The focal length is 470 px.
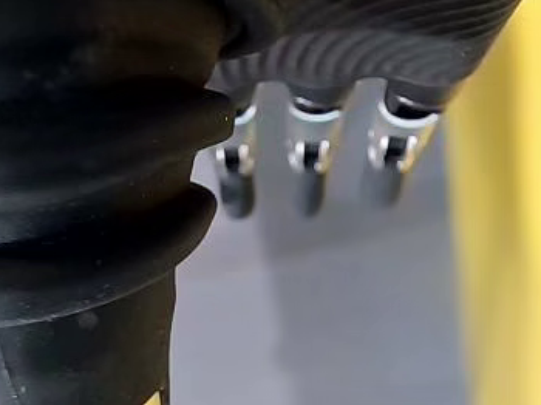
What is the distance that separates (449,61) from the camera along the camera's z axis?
4.25 inches

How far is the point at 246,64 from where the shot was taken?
102 mm

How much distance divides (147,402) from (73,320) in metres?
0.023

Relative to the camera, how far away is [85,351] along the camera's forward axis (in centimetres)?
6.6

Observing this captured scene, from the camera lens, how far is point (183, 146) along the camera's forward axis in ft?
0.204

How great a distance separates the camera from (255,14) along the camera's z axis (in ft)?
0.222

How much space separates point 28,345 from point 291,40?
0.074 m

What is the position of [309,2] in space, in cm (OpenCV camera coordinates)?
(0.6, -3.4, 8.6)

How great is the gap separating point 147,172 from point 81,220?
0.010 metres

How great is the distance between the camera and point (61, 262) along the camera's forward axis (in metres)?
0.056

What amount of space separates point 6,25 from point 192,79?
24mm

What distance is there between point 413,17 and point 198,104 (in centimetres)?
5.1

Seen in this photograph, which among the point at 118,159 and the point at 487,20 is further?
the point at 487,20

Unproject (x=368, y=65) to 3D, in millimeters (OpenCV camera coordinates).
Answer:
(21, -29, 107)

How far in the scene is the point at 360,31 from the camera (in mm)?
97

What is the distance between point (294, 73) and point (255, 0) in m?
0.044

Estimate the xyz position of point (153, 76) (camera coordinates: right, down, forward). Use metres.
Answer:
(-0.014, -0.015, 0.059)

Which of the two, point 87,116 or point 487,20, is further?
point 487,20

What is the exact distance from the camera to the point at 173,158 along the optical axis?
62mm

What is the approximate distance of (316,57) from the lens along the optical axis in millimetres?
104

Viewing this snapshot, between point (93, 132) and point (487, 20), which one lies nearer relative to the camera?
point (93, 132)
